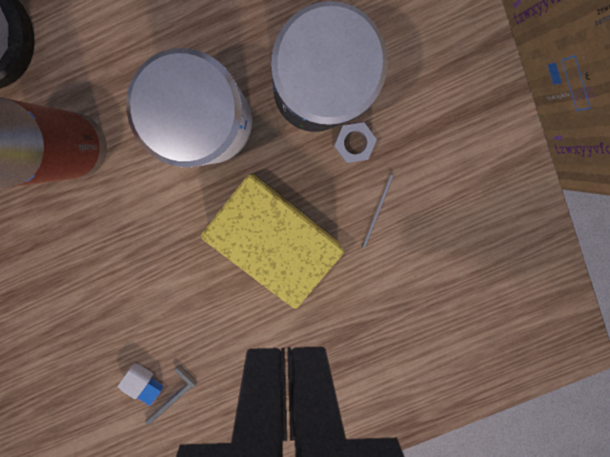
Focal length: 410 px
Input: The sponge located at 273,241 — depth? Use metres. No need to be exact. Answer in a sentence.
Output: Its depth is about 0.35 meters.
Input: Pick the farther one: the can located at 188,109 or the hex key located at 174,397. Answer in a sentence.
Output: The farther one is the hex key.
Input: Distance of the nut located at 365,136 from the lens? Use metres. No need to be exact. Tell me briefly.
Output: Looks like 0.36 meters.
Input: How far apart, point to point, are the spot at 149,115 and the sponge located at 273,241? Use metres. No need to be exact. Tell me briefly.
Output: About 0.14 meters.
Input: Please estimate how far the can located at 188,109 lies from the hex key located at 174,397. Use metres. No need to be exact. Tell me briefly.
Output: Around 0.29 meters, point to point.
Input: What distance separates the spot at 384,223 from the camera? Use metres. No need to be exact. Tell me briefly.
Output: Estimated at 0.39 meters.
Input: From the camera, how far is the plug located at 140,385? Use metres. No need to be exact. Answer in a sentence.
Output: It's 0.39 meters away.
